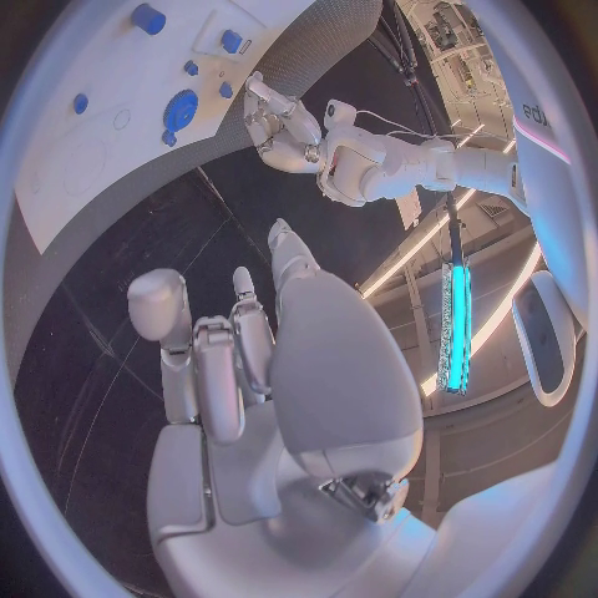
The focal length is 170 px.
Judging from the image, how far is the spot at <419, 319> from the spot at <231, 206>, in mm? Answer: Roughly 2707 millimeters in a straight line.
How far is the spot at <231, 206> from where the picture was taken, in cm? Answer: Around 93.7 centimeters.
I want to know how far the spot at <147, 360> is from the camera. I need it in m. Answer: The camera is 0.556 meters from the spot at <147, 360>.
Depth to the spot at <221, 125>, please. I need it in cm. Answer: Its depth is about 30.4 centimeters.
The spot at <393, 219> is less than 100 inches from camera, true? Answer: Yes
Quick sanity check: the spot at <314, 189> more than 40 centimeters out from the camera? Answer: Yes
